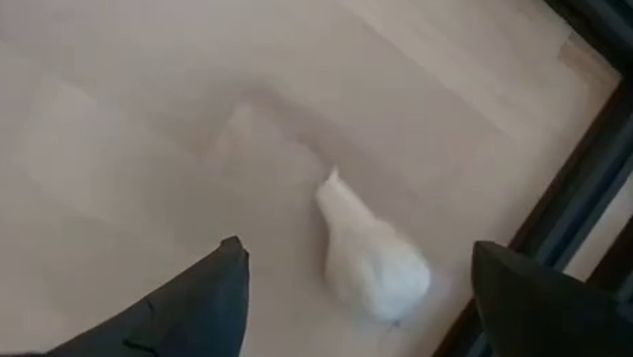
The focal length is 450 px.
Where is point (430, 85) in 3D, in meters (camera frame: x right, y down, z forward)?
(0.055, -0.045, 0.217)

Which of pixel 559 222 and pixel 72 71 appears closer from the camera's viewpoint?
pixel 72 71

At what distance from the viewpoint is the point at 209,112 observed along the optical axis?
202 millimetres

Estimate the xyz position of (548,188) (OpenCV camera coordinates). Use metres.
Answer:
(0.122, 0.006, 0.234)

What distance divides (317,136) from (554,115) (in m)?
0.125

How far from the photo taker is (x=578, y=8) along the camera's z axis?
210mm

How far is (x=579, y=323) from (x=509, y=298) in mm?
18

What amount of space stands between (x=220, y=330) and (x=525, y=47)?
210 millimetres

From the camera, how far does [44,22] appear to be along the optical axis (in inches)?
7.32

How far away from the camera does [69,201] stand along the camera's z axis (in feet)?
0.643

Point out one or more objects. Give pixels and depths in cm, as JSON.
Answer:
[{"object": "white garlic bulb", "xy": [369, 263], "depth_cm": 19.3}, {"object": "black frame rail", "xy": [568, 197], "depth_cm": 22.7}]

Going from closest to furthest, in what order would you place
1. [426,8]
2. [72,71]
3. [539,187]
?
1. [72,71]
2. [426,8]
3. [539,187]

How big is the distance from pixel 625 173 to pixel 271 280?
0.184 m

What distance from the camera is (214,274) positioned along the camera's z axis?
0.085 meters

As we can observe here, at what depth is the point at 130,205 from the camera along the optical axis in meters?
0.201

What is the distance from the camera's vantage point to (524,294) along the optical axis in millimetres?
82

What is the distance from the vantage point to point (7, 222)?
0.632 ft

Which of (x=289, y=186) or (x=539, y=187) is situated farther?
(x=539, y=187)
